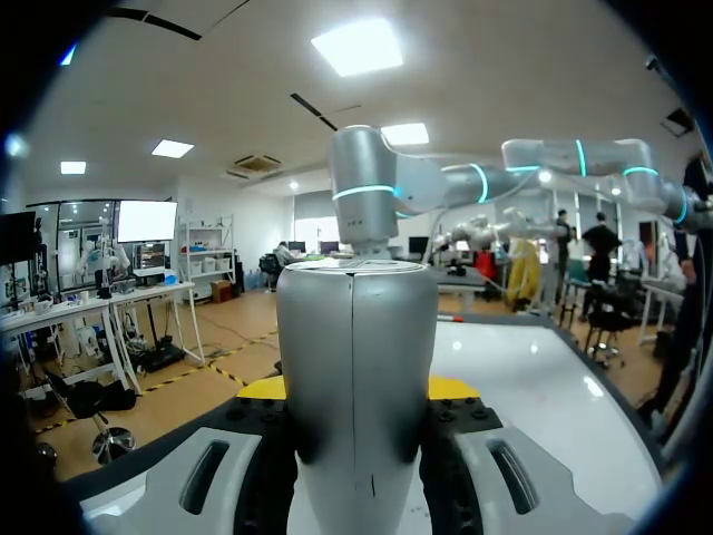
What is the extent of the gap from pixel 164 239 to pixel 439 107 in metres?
3.157

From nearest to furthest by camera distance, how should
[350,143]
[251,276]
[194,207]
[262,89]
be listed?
1. [350,143]
2. [262,89]
3. [194,207]
4. [251,276]

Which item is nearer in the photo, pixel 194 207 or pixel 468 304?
pixel 468 304

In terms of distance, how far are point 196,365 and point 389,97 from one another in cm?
326.9

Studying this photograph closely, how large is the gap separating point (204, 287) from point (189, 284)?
2.855m

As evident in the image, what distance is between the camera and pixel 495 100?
1.719 meters

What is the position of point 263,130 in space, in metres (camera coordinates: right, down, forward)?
(-1.332, -1.964, 2.550)

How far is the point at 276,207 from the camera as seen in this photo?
5.496 m

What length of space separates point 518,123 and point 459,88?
106.1 centimetres

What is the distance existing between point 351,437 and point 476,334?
0.598 metres

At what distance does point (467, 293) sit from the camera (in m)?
1.476

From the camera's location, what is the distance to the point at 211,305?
358.3 cm

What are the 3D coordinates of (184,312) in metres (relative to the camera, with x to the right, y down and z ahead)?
(-2.968, 0.609, 3.096)

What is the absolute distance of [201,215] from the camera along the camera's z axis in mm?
3879

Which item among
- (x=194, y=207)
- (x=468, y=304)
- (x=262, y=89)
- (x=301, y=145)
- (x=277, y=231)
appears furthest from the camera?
(x=277, y=231)

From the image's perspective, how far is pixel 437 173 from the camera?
15.40 inches

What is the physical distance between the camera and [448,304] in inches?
135.32

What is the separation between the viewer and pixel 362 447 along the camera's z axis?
0.063 meters

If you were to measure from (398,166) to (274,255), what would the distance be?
16.833 ft

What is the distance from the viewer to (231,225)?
4.452 metres

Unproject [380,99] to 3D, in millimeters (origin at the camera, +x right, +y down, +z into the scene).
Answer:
(200, -1921, 2041)

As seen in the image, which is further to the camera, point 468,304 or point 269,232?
point 269,232

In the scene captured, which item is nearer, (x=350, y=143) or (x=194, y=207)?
(x=350, y=143)
